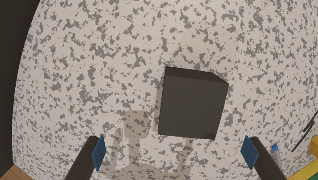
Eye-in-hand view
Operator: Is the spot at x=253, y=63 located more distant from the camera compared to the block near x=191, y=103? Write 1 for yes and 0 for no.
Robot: 1
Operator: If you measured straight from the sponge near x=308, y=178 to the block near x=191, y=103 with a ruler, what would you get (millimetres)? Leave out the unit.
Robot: 339
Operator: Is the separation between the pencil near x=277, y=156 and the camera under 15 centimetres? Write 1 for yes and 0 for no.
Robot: 0
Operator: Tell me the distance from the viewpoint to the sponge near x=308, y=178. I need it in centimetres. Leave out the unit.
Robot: 21.3
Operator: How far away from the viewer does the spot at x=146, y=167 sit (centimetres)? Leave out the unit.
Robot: 24.8
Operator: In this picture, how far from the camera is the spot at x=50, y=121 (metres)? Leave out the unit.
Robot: 0.235
